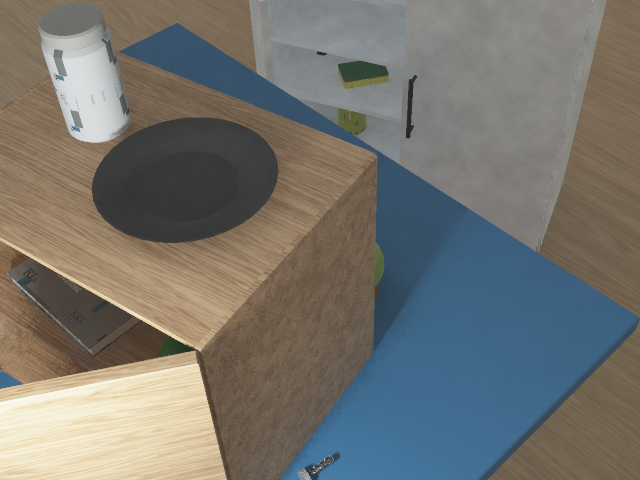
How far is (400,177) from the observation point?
1.225 meters

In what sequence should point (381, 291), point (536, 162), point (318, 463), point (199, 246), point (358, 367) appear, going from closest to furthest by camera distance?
1. point (199, 246)
2. point (318, 463)
3. point (358, 367)
4. point (381, 291)
5. point (536, 162)

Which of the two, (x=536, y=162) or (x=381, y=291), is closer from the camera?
(x=381, y=291)

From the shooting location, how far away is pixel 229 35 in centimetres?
284.0

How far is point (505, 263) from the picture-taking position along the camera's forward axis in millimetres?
1102

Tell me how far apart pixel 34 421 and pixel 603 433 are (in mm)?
1409

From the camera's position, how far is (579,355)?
997mm

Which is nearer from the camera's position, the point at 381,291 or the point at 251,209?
the point at 251,209

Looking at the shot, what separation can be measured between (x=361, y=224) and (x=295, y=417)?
0.218 meters

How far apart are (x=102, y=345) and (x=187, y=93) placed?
0.271 meters

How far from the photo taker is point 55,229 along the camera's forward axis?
2.395ft

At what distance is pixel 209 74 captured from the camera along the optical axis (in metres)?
1.421

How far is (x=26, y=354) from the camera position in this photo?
1.019 meters

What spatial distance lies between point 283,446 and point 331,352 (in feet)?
0.361

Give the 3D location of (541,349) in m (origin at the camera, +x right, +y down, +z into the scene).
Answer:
(0.268, 0.133, 1.005)

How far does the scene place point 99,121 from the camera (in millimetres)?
786

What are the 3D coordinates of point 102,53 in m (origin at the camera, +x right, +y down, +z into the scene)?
(-0.195, -0.167, 0.745)
